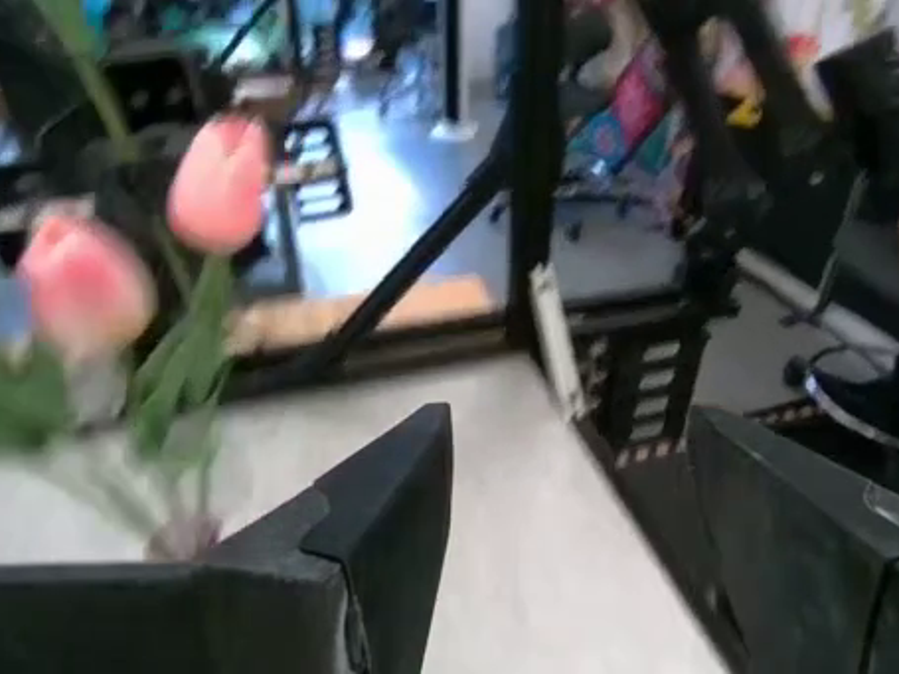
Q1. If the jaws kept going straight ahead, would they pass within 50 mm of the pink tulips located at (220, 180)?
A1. nope

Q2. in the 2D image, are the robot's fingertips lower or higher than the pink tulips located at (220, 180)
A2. lower

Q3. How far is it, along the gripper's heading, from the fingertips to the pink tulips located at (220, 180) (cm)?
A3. 14.3 cm

